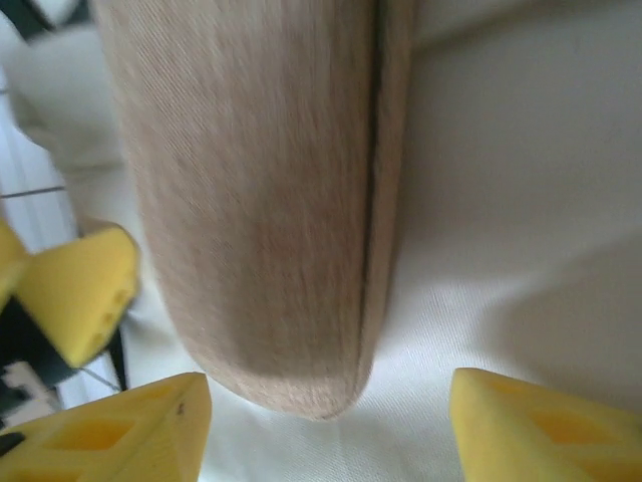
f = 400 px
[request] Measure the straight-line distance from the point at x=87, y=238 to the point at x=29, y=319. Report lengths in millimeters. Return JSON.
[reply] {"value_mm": 44}
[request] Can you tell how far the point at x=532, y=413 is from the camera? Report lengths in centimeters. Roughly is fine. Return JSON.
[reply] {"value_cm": 7}
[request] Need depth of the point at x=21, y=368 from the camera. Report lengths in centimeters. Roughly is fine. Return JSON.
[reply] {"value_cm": 17}
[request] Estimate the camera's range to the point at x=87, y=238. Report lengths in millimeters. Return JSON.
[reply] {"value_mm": 174}
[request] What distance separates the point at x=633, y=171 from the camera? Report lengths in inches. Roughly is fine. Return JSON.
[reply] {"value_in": 3}
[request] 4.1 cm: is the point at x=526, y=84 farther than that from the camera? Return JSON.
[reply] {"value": true}
